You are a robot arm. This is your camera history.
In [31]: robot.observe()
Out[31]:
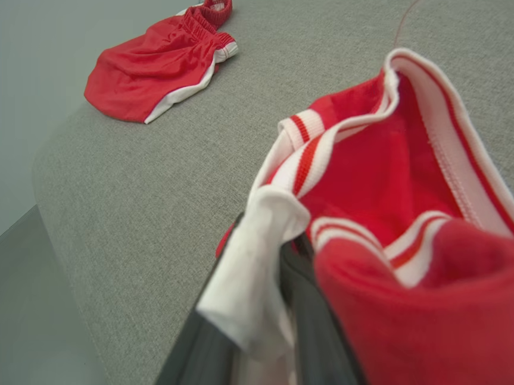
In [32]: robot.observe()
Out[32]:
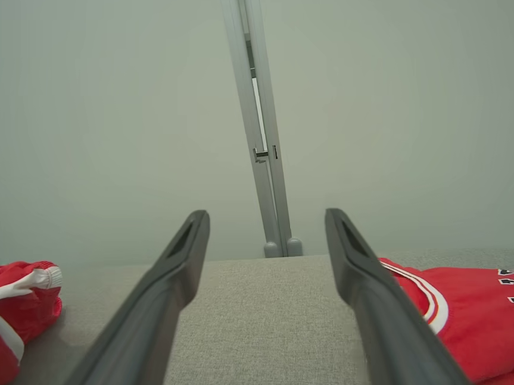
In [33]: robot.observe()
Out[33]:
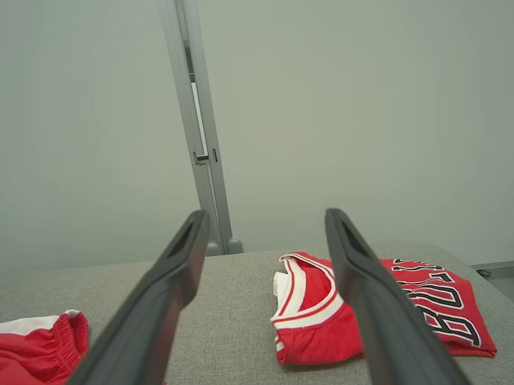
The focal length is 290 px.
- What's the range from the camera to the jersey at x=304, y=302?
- 311 mm.
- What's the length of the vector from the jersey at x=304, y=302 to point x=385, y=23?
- 599 mm.
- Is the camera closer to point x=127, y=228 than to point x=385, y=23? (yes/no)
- No.
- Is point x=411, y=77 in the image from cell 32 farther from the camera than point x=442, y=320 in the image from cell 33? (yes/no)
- Yes.
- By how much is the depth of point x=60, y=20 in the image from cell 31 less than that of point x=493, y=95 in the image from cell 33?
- 89 mm.
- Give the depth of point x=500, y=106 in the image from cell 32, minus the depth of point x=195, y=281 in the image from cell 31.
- 412 mm.
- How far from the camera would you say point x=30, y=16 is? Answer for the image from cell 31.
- 549 mm.
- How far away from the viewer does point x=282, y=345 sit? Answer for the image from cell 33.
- 273 mm.
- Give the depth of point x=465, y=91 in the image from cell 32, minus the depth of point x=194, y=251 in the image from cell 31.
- 401 mm.
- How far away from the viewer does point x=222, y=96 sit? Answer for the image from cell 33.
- 645 mm.
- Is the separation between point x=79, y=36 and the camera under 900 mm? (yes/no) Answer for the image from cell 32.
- Yes.
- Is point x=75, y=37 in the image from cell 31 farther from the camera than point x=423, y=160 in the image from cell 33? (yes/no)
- No.
